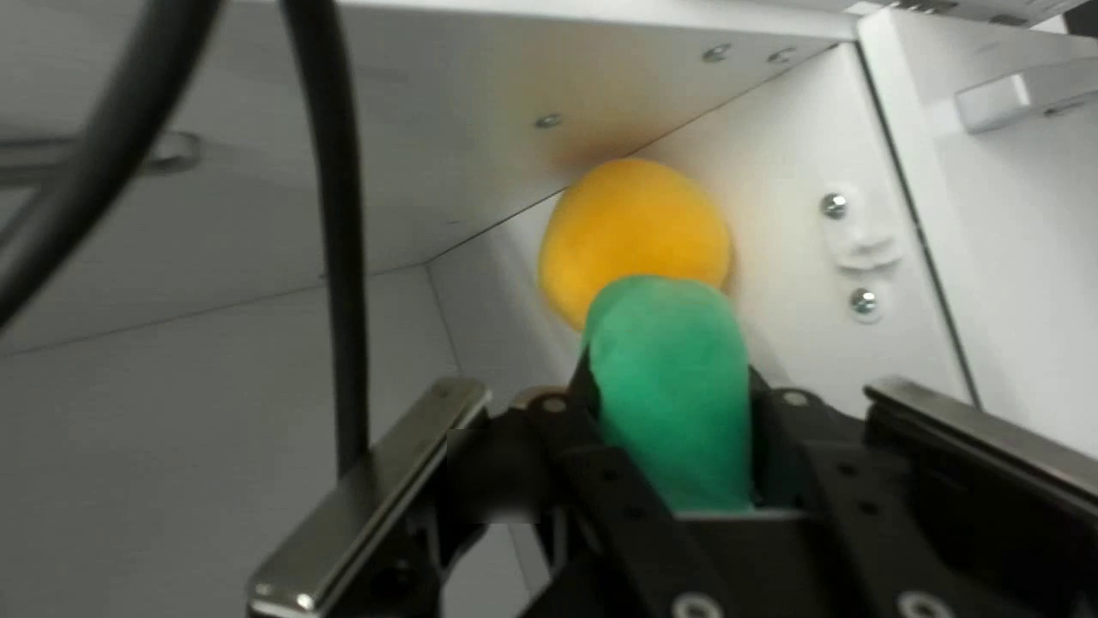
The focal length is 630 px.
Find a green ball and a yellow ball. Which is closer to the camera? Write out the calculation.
Green ball: pixel (661, 336), depth ≈ 14.1 cm
Yellow ball: pixel (638, 221), depth ≈ 21.3 cm
Comparison: 14.1 < 21.3
Closer: green ball
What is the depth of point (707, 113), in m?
0.23
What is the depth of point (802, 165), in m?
0.21
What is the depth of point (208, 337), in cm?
32.6
